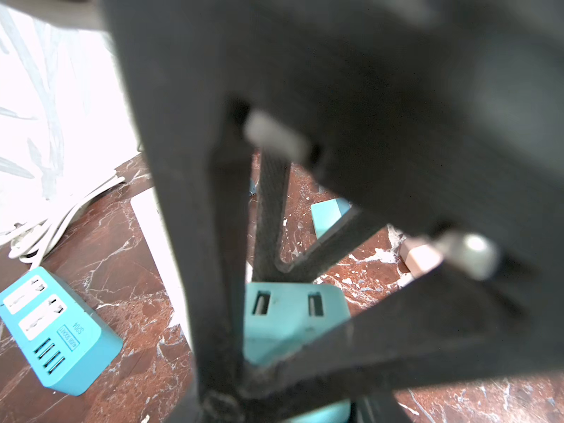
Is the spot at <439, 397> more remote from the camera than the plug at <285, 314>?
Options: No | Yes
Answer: Yes
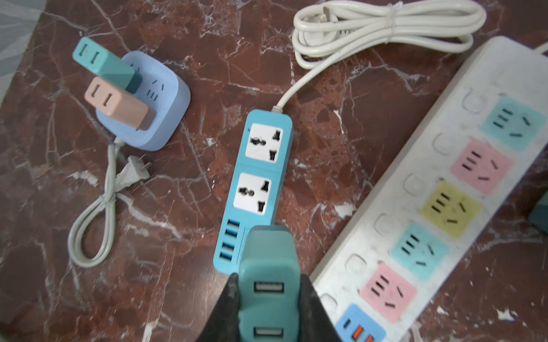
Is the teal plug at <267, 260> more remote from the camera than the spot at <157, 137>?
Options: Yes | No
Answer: No
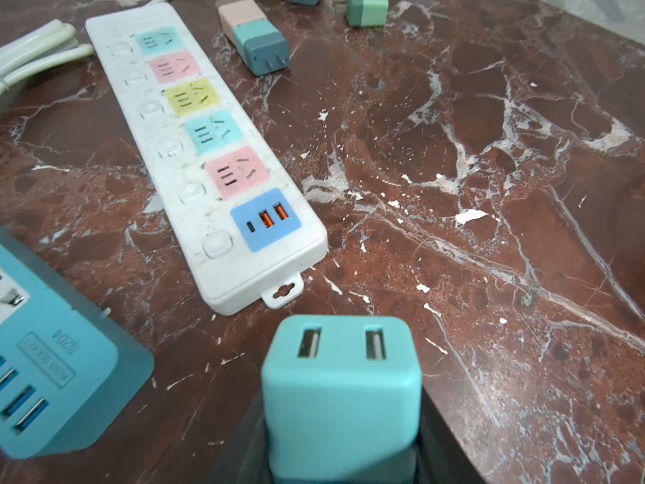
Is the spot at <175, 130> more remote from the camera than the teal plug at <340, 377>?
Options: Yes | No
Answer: Yes
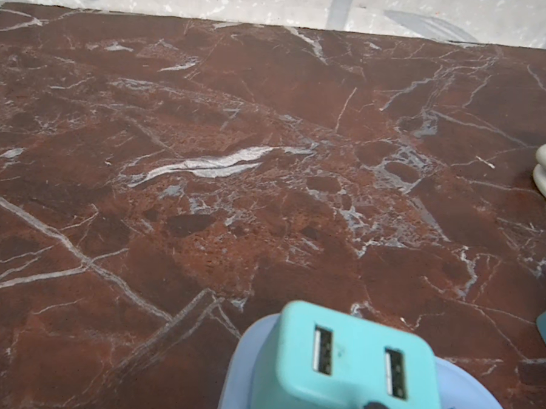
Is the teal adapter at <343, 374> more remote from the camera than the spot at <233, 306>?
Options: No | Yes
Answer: No
